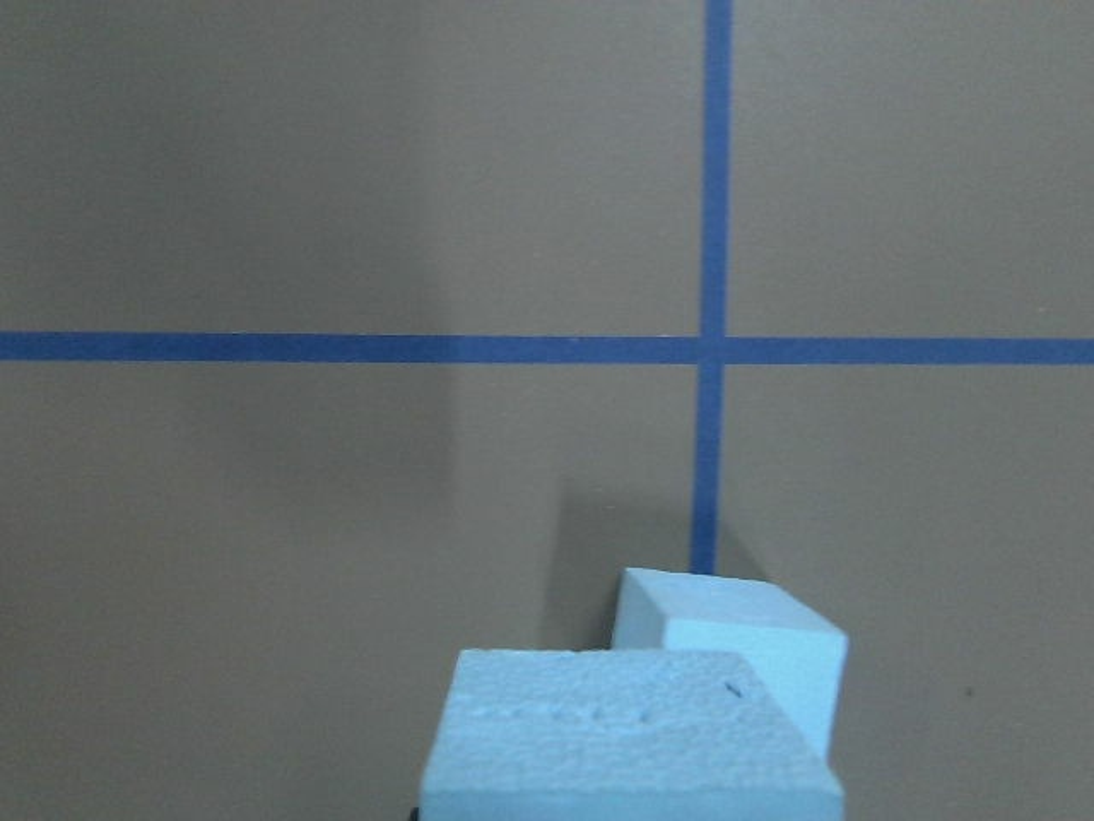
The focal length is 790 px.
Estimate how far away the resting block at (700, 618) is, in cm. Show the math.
Actual size ≈ 8.1 cm
Opposite edges: (623, 578), (839, 692)
Size in pixels = √((839 − 623)² + (692 − 578)²) = 244 px
Depth = focal length × actual size ÷ size in pixels = 790 × 8.1 ÷ 244 = 26.2 cm
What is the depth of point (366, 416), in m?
0.28
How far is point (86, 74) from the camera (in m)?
0.27
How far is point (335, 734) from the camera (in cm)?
29.4
